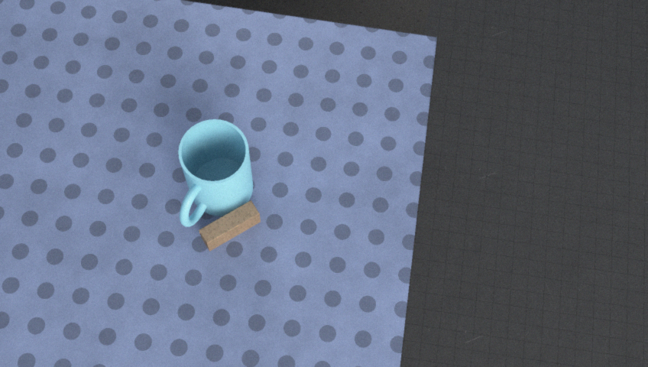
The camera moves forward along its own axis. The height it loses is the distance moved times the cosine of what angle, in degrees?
21

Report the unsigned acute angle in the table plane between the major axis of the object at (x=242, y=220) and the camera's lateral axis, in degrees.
32

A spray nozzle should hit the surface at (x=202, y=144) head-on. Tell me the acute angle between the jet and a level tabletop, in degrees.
0

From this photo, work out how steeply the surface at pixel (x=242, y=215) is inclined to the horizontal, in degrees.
0

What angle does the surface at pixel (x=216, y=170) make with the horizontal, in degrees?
0

